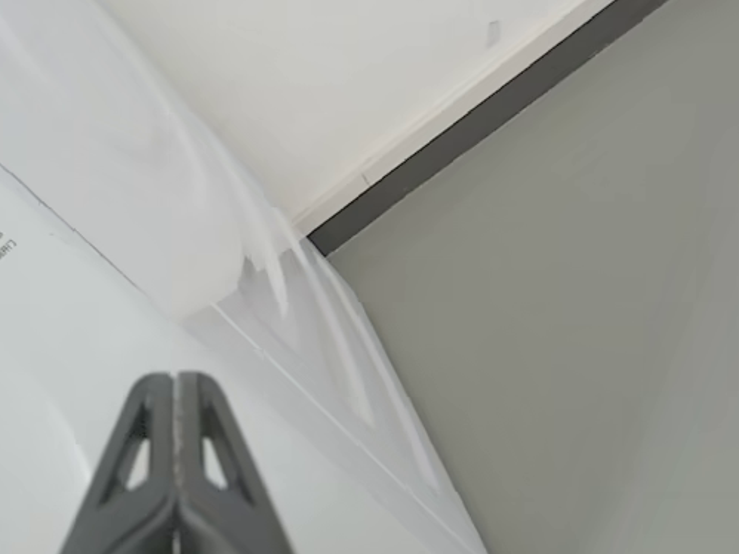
### Find the distance between the spot at 22,507 and the spot at 467,345. Measure in centimeters. A rough figure will do. Spell it out.
Fifty-one centimetres.

### Tell me the distance from the camera to the spot at 689,126. Measure in centimeters. A rough figure will do. Spell it out.
Eighty-three centimetres.

### Find the depth of the spot at 593,376. Measure in centimeters. A rough figure will do. Spell it out.
Sixty-nine centimetres.

